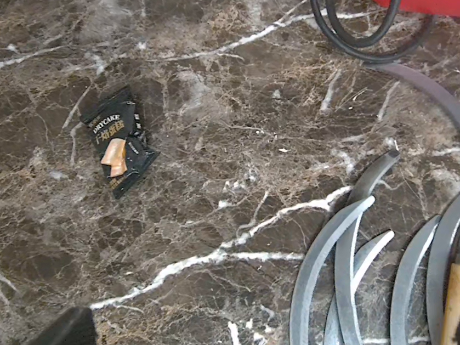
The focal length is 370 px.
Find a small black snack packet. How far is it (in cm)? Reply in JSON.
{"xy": [125, 157], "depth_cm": 31.3}
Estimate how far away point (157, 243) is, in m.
0.32
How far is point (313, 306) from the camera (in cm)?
30.8
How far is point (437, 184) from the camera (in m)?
0.33
